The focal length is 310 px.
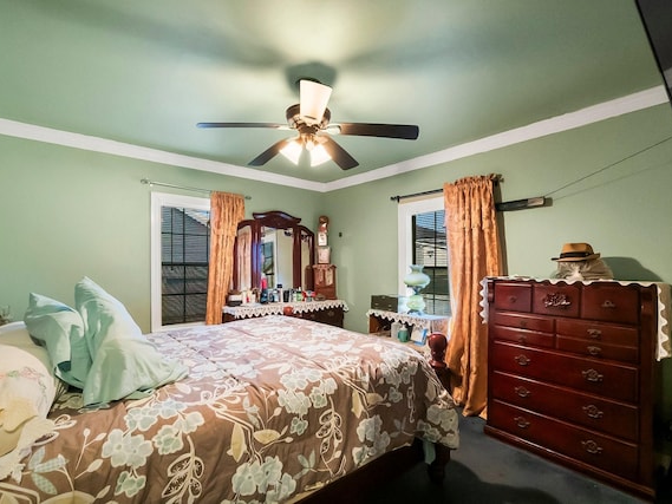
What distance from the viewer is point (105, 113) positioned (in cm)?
243

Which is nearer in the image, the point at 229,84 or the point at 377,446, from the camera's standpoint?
the point at 377,446

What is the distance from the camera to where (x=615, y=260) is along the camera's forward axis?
2.46 metres

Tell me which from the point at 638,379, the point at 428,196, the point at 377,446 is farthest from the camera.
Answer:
the point at 428,196

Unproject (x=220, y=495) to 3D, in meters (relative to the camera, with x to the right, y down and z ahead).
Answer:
(-0.41, 0.85, 1.08)

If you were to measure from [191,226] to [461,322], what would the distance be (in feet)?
10.3

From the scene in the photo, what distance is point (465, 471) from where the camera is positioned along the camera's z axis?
2.14 metres

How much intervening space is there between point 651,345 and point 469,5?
2.15 metres

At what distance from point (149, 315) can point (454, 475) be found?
3.08 metres

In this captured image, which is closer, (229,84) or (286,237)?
(229,84)

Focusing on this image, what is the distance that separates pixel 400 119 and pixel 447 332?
211cm

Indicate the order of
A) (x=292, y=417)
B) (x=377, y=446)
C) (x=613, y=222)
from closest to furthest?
(x=292, y=417)
(x=377, y=446)
(x=613, y=222)

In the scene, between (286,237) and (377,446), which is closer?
(377,446)

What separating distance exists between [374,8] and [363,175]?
275 cm

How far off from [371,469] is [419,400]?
47 centimetres

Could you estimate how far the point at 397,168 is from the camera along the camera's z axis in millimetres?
3870

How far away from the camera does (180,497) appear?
3.27 feet

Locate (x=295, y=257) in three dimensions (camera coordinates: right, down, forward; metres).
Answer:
(-0.59, 0.08, 4.50)

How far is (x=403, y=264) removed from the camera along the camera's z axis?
3812mm

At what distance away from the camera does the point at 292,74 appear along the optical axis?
1999mm

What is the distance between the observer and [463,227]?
3.11m

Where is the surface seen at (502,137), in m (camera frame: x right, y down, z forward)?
(1.54, -1.07, 3.01)

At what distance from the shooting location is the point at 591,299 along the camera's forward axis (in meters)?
2.16
